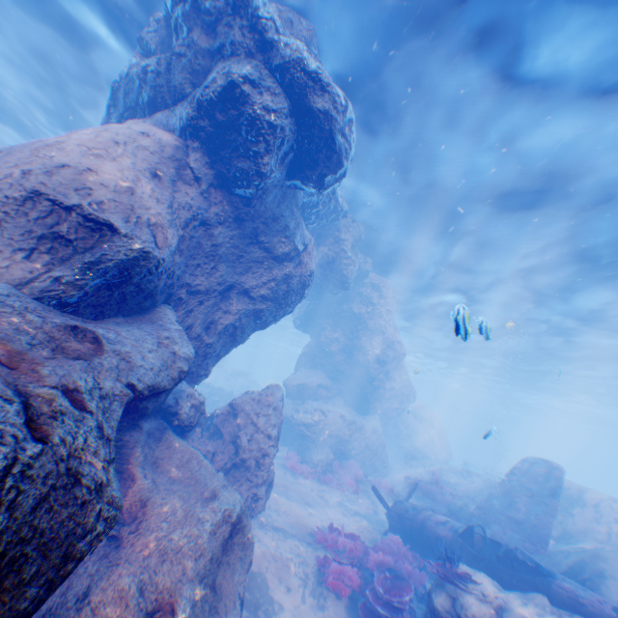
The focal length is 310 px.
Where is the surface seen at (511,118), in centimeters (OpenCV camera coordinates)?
(601, -567, 918)

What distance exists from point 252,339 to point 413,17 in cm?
6748

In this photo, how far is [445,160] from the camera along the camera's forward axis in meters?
11.2

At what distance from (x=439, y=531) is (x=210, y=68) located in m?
14.7

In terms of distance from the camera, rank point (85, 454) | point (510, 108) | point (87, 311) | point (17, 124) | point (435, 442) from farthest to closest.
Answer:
1. point (435, 442)
2. point (17, 124)
3. point (510, 108)
4. point (87, 311)
5. point (85, 454)

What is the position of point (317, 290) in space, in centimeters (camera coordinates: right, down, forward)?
(52, -120, 1969)

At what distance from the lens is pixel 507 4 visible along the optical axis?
6.92 meters

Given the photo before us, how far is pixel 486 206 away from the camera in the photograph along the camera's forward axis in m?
12.7

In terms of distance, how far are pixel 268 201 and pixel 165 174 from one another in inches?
110

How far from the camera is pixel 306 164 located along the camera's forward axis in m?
7.94

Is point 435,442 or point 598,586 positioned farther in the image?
point 435,442

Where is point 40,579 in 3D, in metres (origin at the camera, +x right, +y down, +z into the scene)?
(-1.52, 1.53, 1.74)

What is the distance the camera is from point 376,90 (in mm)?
9555

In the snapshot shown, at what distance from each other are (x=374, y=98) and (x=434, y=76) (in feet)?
6.01

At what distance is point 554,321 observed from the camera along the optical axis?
20344 millimetres

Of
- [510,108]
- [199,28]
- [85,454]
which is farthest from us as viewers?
[510,108]

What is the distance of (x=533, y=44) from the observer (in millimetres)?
7445

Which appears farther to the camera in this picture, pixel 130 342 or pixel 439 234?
pixel 439 234

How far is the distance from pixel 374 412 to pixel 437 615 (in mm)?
15723

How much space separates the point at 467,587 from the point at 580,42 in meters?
12.6

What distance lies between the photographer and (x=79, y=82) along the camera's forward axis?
1278cm

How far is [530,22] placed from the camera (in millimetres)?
7090

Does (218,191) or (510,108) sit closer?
(218,191)
